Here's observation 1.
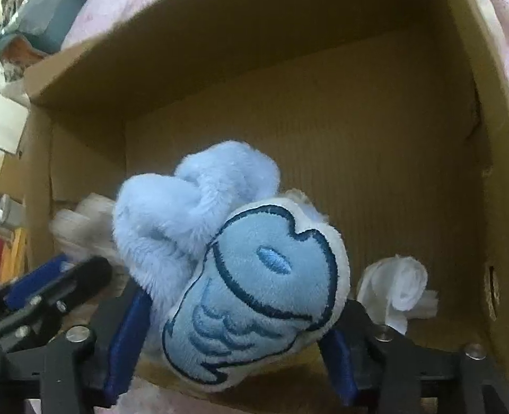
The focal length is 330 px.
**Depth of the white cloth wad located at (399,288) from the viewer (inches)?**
5.0

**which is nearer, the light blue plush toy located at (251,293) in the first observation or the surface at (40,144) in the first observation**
light blue plush toy located at (251,293) in the first observation

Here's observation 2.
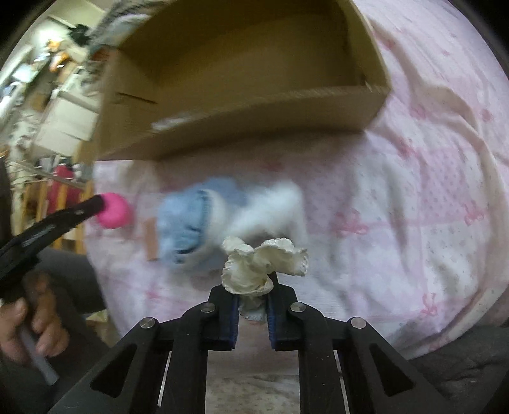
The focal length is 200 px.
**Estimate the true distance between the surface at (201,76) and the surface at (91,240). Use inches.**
14.1

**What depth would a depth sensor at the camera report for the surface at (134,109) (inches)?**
8.3

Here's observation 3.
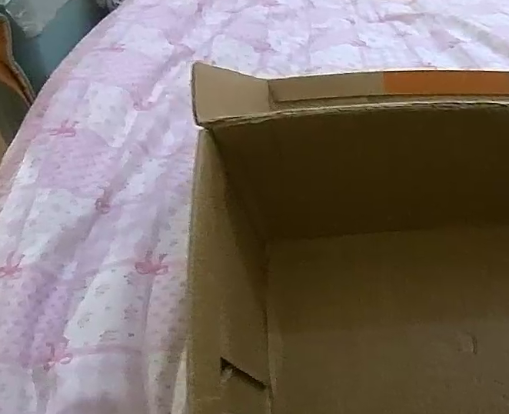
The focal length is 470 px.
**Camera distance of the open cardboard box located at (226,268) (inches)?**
7.3

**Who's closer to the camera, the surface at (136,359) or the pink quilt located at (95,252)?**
surface at (136,359)

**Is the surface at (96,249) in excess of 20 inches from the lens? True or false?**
false

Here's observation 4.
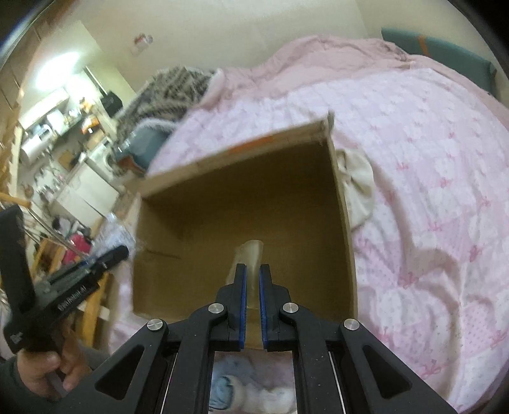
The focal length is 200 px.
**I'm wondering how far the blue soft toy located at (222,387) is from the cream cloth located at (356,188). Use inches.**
12.5

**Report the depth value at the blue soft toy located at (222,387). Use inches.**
5.8

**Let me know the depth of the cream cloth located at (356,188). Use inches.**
10.5

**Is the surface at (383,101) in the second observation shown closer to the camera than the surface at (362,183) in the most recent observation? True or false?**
true

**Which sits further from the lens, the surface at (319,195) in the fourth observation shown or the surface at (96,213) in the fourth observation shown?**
surface at (96,213) in the fourth observation shown

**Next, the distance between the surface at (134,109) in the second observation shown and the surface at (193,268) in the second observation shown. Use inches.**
9.5

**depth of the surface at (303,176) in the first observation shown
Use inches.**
8.1

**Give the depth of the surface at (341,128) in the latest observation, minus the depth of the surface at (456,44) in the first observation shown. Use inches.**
10.9

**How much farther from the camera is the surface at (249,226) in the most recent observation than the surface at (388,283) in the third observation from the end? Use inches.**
7.3

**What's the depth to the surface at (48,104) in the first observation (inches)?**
8.4

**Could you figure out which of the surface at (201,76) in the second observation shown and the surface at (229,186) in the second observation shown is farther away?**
surface at (201,76) in the second observation shown

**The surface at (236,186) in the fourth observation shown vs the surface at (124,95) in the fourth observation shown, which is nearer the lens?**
surface at (236,186) in the fourth observation shown

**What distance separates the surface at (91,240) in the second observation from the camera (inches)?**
11.5

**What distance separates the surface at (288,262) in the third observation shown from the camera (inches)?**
10.1

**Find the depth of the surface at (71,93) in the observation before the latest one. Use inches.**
16.4

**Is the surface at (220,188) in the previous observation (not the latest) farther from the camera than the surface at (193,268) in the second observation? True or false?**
true

